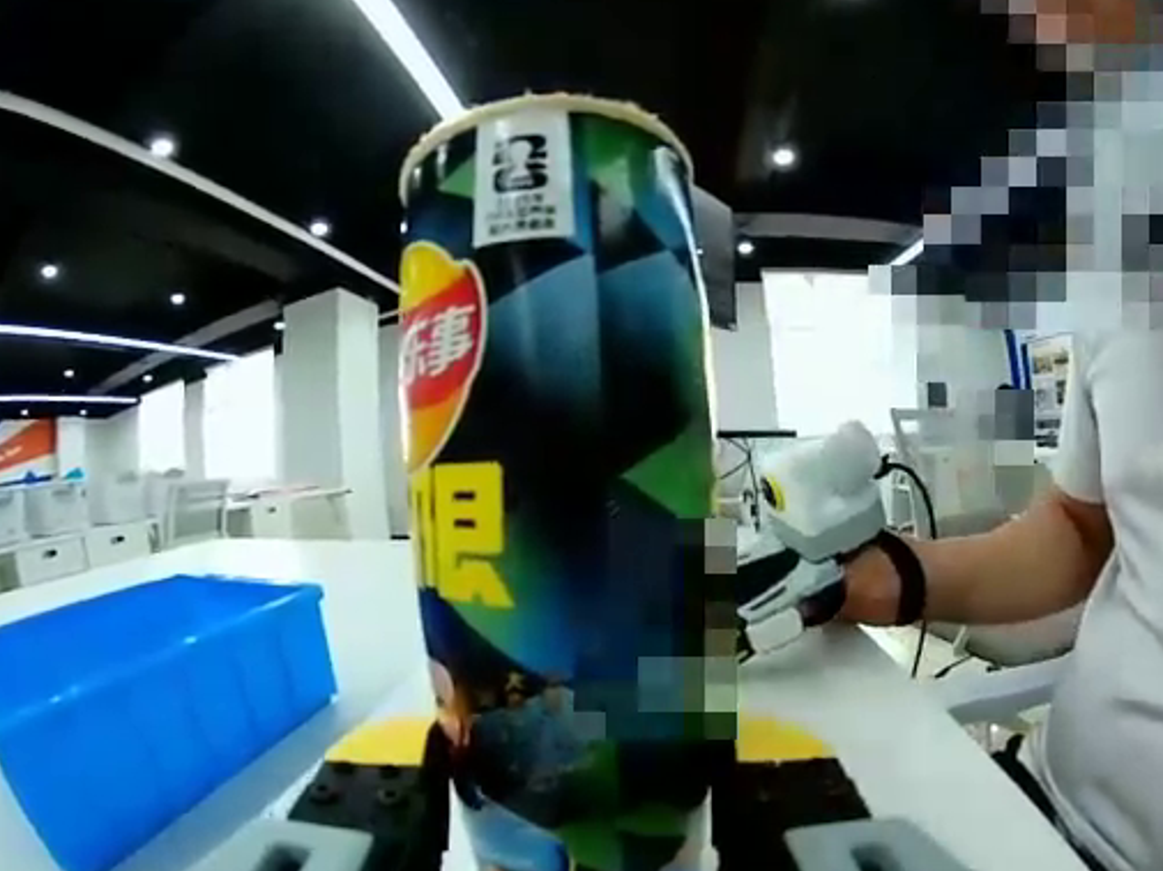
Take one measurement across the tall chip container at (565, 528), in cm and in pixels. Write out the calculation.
Real size ≈ 5.3 cm
Opposite edges: (412, 547), (715, 519)
Size in pixels = √((715 - 412)² + (547 - 519)²) = 304 px
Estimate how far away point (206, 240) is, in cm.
258.0
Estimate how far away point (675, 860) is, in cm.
7.8
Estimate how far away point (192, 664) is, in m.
0.151
